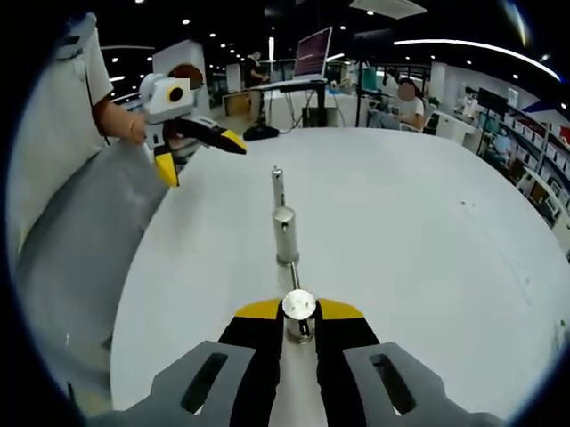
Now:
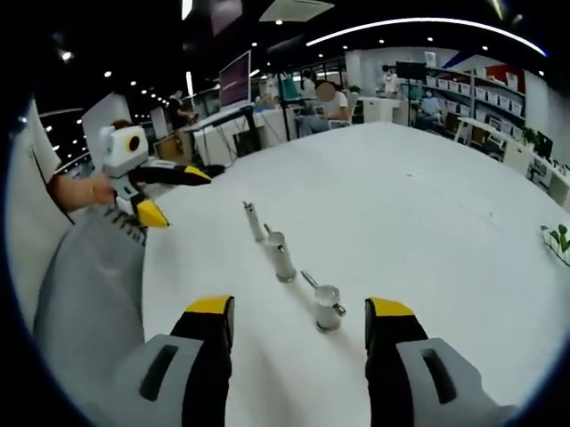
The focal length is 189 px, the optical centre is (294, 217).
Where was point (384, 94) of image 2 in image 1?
[461, 116]
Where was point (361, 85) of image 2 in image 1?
[441, 100]
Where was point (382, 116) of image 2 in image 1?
[454, 138]
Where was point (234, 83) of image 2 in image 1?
[311, 55]
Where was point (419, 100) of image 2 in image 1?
[493, 134]
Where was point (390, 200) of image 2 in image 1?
[434, 222]
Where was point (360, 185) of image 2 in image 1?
[409, 193]
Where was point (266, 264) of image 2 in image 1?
[273, 242]
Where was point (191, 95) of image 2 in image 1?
[271, 61]
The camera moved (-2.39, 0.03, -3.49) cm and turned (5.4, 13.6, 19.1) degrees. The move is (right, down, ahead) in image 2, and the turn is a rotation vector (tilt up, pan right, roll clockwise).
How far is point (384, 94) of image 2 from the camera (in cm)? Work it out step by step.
In image 1: (461, 116)
Lens distortion: too large to triangulate
Depth by eye: about 335.5 cm
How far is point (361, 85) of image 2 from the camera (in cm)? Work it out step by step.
In image 1: (441, 100)
Lens distortion: too large to triangulate
Depth by eye: about 439.7 cm
